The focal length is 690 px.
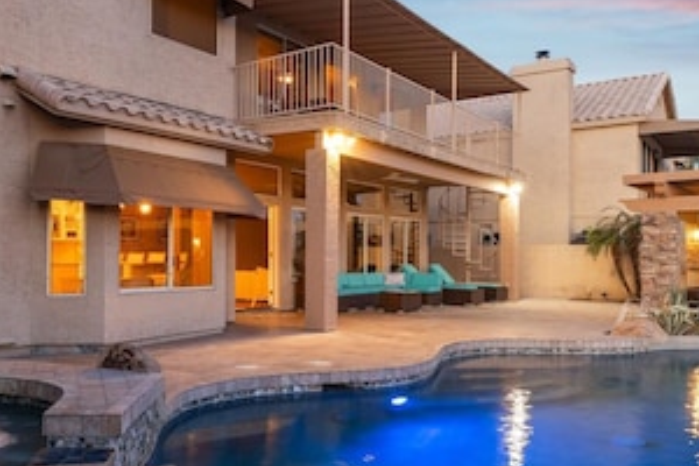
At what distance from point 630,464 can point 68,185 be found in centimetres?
836

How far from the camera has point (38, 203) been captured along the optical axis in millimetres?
10732

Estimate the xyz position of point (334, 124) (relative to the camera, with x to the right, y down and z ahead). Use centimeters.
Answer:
(-37, -208, 1359)

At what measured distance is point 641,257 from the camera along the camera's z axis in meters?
19.7

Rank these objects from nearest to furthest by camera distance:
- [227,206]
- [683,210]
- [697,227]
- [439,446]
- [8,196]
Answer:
1. [439,446]
2. [8,196]
3. [227,206]
4. [683,210]
5. [697,227]

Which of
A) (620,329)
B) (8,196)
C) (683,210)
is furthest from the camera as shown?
(683,210)

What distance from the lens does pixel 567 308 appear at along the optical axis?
21.8 metres

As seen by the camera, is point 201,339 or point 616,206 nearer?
point 201,339

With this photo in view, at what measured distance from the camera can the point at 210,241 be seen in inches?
537

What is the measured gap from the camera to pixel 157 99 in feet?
42.8

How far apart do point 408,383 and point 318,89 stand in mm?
7520

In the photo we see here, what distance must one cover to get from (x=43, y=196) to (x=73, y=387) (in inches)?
160

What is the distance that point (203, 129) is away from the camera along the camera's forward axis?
12.5m

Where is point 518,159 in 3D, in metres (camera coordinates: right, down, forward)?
(5.98, -2.67, 27.00)

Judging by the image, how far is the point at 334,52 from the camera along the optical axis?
52.0 ft

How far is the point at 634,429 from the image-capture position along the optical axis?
9613 millimetres

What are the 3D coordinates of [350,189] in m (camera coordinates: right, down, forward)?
(-0.08, -1.28, 21.12)

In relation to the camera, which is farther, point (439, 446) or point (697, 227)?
point (697, 227)

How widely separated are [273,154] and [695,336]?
1025 centimetres

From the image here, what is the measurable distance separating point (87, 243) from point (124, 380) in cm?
411

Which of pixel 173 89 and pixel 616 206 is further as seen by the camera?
pixel 616 206

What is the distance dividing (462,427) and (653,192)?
1239 centimetres

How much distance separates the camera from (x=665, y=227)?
19353 mm
